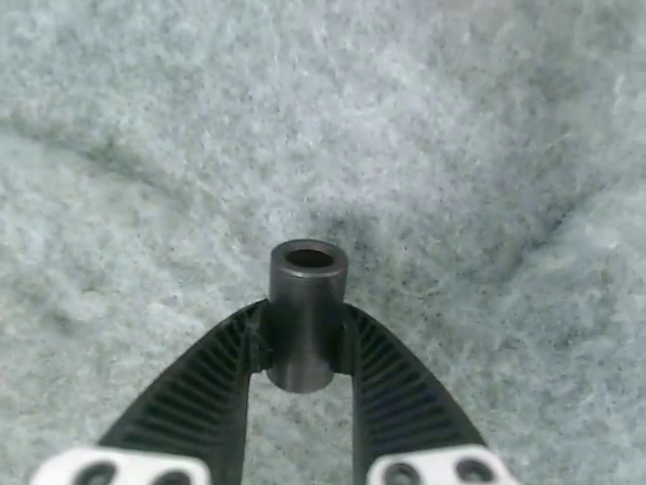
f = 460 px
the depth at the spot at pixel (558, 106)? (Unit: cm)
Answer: 13.3 cm
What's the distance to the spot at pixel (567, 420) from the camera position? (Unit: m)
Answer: 0.145 m
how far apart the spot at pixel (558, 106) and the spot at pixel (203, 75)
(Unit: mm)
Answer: 101 mm
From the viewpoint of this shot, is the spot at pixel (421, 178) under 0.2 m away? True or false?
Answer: true
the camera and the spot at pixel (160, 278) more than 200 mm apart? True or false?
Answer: false
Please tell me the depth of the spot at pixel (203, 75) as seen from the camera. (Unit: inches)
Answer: 4.9 in
